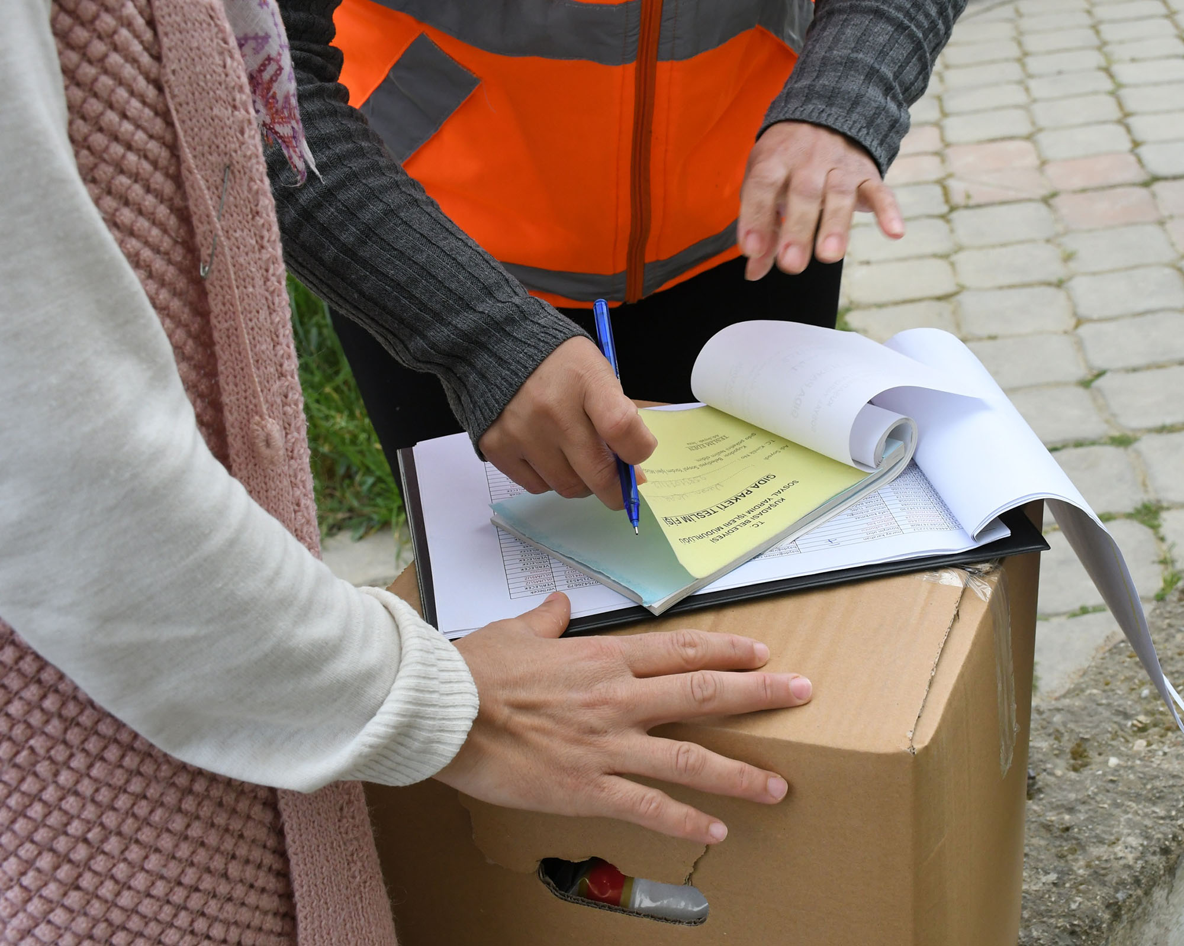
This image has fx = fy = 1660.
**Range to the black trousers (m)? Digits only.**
1.052

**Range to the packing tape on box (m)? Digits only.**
0.781

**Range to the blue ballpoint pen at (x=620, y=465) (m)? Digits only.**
0.808

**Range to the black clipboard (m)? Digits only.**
0.786

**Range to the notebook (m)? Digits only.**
0.861

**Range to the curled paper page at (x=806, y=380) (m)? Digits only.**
0.845

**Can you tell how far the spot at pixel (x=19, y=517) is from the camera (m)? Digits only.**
0.577

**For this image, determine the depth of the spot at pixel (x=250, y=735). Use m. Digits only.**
0.651

